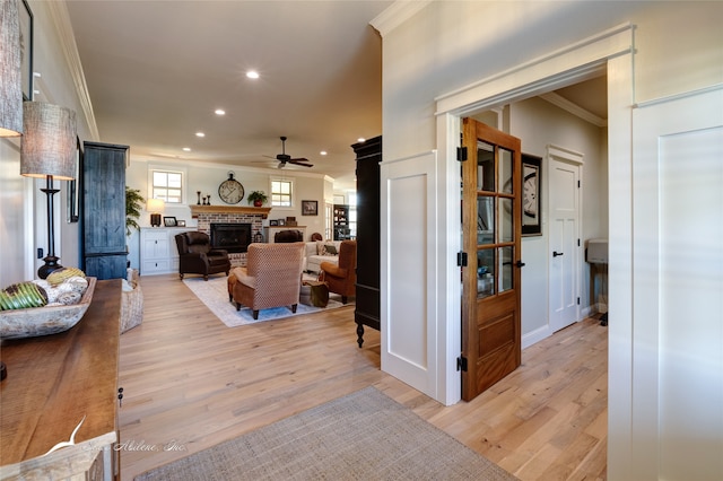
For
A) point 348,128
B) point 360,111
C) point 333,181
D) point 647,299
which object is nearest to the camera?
point 647,299

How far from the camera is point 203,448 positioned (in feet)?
5.93

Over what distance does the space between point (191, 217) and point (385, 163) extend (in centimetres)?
732

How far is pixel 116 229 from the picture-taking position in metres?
4.04

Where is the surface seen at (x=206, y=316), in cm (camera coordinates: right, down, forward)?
(-207, 101, 432)

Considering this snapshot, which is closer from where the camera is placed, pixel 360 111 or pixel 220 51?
pixel 220 51

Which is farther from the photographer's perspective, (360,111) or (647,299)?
(360,111)

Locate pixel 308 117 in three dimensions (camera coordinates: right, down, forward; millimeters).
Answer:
(-791, -1846, 4887)

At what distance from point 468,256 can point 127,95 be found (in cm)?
451

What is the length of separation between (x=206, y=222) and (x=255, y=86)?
5.61 meters

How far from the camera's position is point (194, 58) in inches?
122

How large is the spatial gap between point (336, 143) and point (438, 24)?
4491 mm

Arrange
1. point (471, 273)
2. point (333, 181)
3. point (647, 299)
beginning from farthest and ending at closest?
point (333, 181) > point (471, 273) > point (647, 299)

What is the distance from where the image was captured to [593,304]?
4.33 metres

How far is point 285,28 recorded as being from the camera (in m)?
2.63

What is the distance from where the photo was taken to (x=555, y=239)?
3.62m

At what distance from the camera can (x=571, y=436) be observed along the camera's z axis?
1920 mm

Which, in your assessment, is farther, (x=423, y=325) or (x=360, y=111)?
(x=360, y=111)

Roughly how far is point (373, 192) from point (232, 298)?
10.6 ft

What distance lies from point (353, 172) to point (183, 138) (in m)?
4.97

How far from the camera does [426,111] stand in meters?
2.29

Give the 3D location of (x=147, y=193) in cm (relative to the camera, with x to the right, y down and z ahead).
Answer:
(-519, -114, 787)

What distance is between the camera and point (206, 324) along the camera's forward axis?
157 inches
